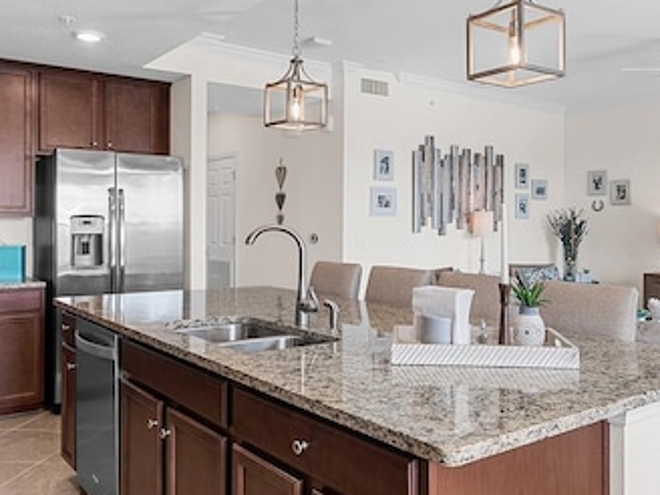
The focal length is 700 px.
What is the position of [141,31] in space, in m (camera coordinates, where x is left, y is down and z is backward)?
(1.08, -1.25, -3.99)

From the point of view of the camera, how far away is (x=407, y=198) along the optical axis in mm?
6488

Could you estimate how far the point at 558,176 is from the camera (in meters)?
8.20

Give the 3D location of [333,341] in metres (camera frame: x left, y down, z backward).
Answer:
(-0.01, 0.32, -2.36)

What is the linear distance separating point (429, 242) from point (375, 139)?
1.19m

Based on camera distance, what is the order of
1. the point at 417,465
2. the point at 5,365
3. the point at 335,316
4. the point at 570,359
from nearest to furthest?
the point at 417,465, the point at 570,359, the point at 335,316, the point at 5,365

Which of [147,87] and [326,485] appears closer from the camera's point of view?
[326,485]

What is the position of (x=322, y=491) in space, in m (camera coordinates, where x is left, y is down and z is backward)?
(0.02, 0.55, -1.58)

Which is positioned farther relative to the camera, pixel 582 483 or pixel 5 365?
pixel 5 365

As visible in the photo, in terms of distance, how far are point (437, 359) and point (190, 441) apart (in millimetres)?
814

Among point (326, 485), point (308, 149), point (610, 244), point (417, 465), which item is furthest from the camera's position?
point (610, 244)

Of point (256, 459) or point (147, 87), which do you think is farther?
point (147, 87)

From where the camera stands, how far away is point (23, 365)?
4604mm

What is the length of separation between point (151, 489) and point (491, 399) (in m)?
1.41

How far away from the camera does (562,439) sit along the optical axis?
1562 millimetres

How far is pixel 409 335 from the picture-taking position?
2.30 metres

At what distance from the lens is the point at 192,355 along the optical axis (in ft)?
6.79

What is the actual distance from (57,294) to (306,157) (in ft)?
8.73

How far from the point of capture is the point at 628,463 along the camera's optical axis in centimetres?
168

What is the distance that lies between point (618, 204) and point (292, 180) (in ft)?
12.3

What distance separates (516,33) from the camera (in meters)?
2.30

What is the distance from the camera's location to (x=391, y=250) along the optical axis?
6.41 metres

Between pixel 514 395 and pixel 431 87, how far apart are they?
5.49 m
